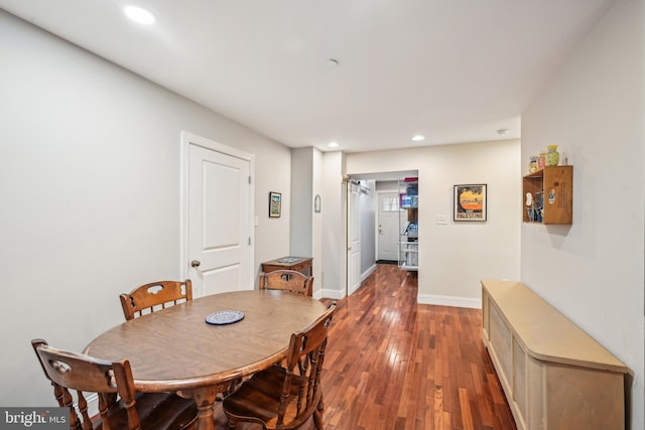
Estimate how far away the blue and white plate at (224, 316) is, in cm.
163.5
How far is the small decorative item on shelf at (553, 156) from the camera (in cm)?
193.9
